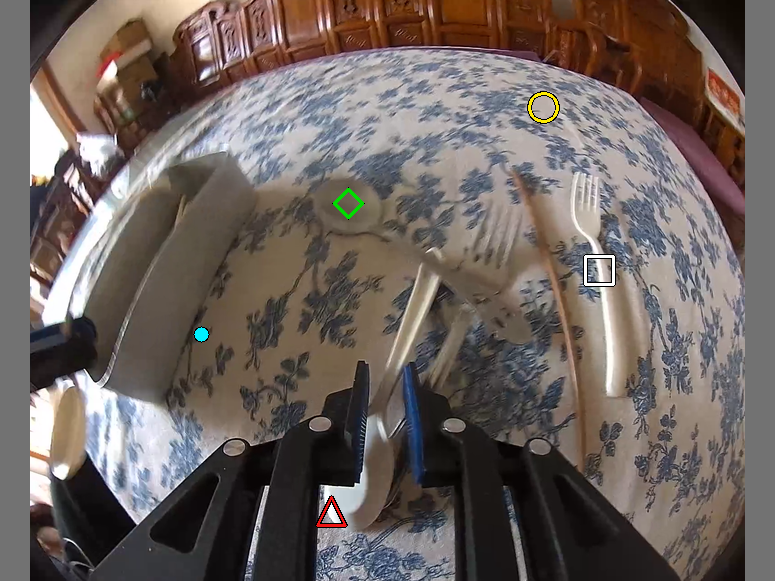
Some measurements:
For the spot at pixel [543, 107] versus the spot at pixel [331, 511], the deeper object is the spot at pixel [543, 107].
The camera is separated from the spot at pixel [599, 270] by 13.6 cm.
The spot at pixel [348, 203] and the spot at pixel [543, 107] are 27.6 cm apart.
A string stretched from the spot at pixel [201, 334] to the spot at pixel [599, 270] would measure 26.5 cm.
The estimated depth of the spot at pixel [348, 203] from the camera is 19.3 cm.
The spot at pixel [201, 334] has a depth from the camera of 16.2 cm.
